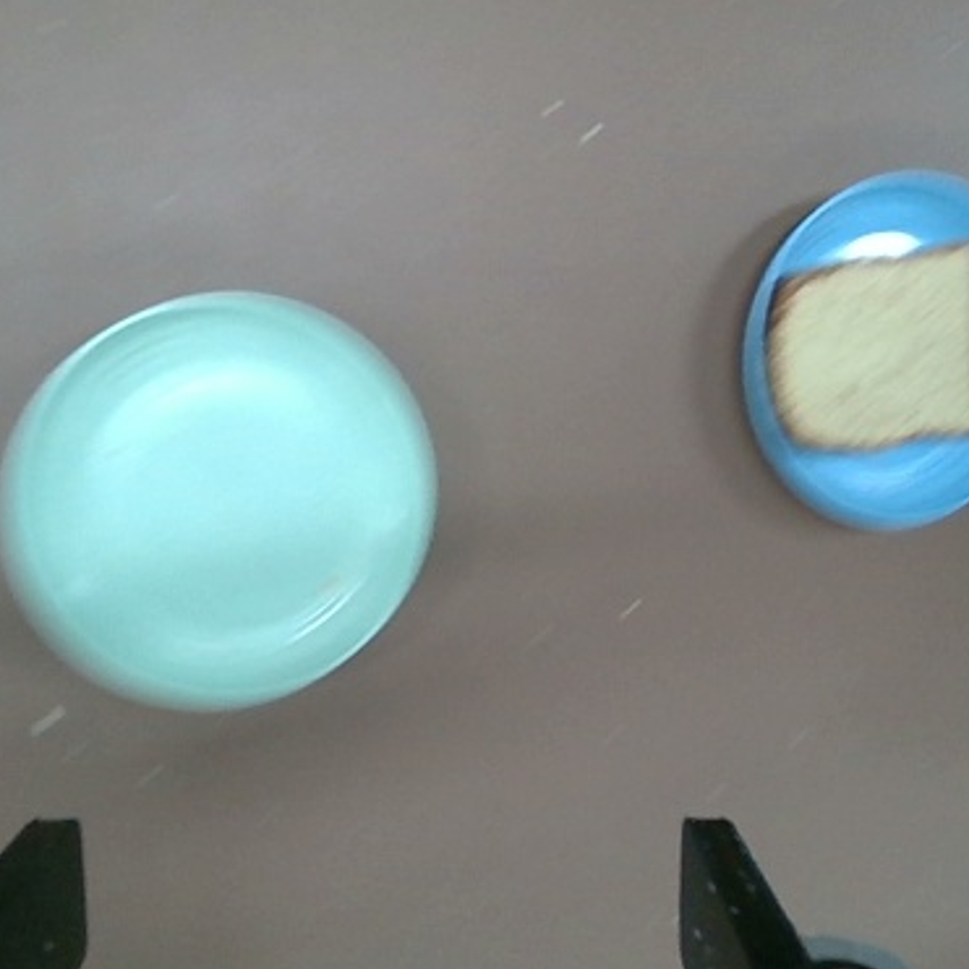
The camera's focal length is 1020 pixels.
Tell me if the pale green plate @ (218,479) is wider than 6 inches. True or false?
True.
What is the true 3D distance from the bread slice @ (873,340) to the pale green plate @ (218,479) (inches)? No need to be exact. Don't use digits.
Fifteen inches.
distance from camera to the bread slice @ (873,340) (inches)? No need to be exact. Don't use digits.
Twenty-three inches.
